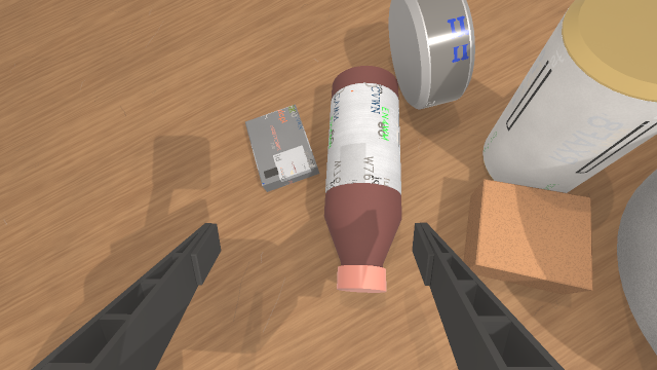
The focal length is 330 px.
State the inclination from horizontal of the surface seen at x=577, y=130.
90 deg
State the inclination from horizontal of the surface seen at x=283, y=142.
0 deg
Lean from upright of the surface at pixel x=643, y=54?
90 deg
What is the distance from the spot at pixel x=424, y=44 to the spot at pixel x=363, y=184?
9.4cm
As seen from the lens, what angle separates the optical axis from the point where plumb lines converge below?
23 deg
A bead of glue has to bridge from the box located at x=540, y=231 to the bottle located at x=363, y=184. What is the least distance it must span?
4.5cm
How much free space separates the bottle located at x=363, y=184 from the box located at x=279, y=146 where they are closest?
1.1cm
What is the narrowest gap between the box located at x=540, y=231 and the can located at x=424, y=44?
6.3cm
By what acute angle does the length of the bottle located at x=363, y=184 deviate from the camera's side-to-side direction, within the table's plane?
87 deg
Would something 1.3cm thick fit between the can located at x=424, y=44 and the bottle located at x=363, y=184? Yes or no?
no
